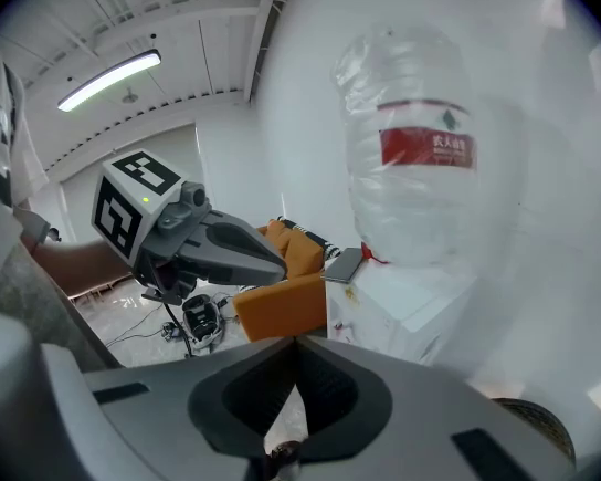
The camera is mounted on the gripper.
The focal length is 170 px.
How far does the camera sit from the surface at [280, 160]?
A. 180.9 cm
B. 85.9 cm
A
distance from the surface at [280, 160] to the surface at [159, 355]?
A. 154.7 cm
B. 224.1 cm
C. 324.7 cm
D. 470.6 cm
B
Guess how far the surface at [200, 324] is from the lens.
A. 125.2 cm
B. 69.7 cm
A
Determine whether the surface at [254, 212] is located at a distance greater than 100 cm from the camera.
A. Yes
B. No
A
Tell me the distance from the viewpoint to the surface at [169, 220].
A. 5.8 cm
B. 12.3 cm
B
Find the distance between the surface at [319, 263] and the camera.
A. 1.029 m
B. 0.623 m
A
